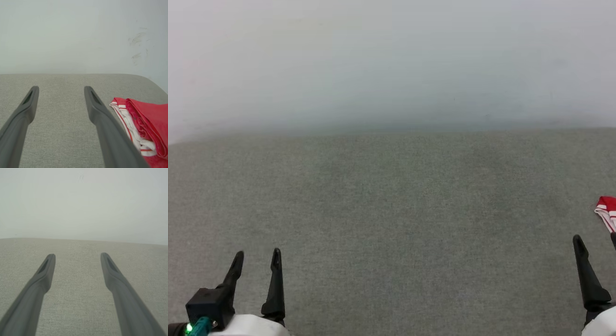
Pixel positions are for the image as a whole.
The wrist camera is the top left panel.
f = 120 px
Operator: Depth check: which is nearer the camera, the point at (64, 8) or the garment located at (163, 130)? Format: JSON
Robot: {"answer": "garment located at (163, 130)"}
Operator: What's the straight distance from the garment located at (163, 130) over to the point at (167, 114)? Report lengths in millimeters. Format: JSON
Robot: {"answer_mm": 70}
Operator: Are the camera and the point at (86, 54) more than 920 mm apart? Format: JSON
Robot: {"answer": false}
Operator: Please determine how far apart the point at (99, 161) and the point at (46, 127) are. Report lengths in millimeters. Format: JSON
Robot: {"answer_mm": 131}
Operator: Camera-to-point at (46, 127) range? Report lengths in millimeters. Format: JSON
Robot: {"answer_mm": 263}
